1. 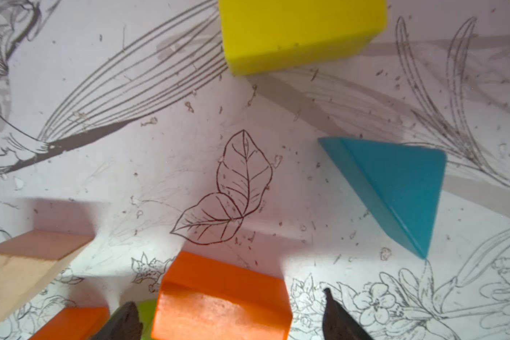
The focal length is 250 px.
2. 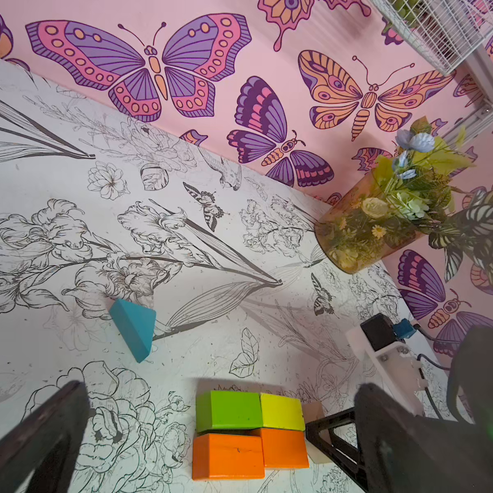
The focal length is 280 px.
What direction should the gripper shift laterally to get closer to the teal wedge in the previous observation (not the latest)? Right
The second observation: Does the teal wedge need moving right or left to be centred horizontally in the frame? Right
